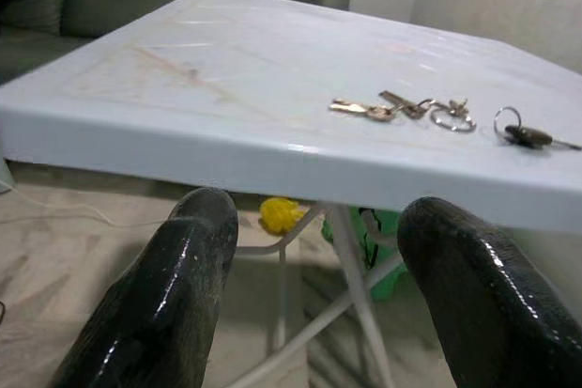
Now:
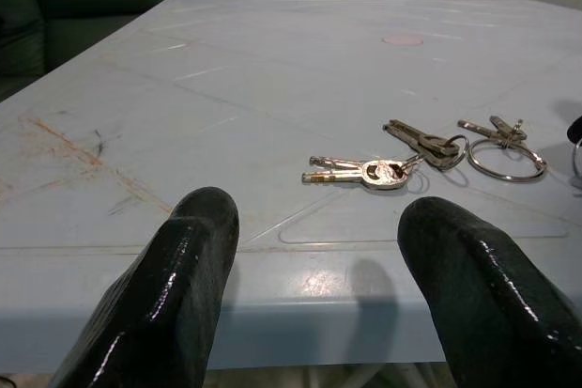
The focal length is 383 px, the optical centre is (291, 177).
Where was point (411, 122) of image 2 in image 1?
[398, 94]
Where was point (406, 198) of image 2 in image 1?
[391, 126]
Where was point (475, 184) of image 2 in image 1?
[432, 127]
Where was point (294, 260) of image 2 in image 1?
[327, 138]
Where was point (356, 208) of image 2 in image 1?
[361, 125]
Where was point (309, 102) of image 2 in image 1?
[330, 73]
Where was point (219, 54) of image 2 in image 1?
[258, 33]
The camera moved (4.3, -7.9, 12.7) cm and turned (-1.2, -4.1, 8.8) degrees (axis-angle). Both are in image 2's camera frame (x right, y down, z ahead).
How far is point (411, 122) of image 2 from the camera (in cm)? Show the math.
In image 1: (398, 94)
Lens distortion: small
Corrected for the turn = (398, 94) rotated by (1.2, 4.1, -8.8) degrees = (414, 66)
Disparity in y = 66 − 122 = -56 px
Pixels from centre = 66 − 177 = -111 px
Depth = (focal length × move down − pixels from centre × move ahead) / disparity = (383 × (-7.9) − (-111) × 12.7) / (-56) = (-3025.7 − (-1409.7)) / (-56) = -1616 / (-56) = 28.9 cm
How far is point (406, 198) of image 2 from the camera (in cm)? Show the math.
In image 1: (391, 126)
Lens distortion: small
Corrected for the turn = (391, 126) rotated by (1.2, 4.1, -8.8) degrees = (411, 99)
Disparity in y = 99 − 198 = -99 px
Pixels from centre = 99 − 177 = -78 px
Depth = (focal length × move down − pixels from centre × move ahead) / disparity = (383 × (-7.9) − (-78) × 12.7) / (-99) = (-3025.7 − (-990.6)) / (-99) = -2035.1 / (-99) = 20.6 cm
